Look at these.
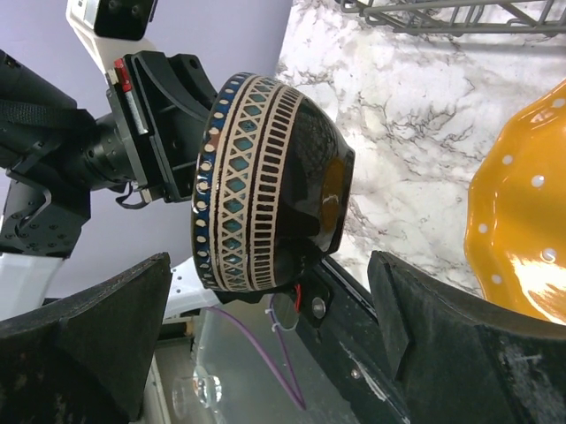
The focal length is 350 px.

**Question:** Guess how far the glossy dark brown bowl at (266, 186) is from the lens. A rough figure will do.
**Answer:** 13 cm

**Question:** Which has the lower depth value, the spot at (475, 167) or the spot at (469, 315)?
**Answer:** the spot at (469, 315)

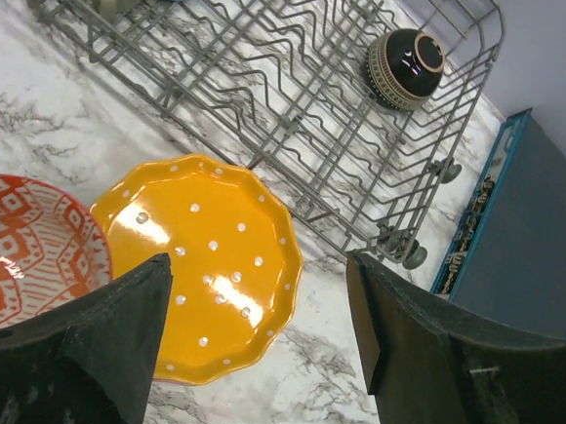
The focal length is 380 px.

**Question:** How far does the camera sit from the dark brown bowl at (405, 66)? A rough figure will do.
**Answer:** 48 cm

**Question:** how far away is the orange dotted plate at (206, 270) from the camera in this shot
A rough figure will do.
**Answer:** 34 cm

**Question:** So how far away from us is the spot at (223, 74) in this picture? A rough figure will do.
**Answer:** 44 cm

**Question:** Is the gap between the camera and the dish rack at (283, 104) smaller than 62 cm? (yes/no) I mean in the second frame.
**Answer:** yes

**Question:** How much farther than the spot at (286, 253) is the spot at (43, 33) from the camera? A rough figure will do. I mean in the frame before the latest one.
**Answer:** 37 cm

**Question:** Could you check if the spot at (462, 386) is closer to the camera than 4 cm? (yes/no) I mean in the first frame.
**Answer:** no

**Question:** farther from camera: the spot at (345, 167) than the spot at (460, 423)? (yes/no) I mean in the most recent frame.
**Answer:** yes

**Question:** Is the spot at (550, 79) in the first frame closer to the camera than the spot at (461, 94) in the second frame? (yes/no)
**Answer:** yes

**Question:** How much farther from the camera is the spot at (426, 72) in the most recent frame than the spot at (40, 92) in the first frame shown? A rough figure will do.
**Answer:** 25 cm

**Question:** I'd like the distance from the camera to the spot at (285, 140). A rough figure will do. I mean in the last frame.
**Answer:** 45 cm

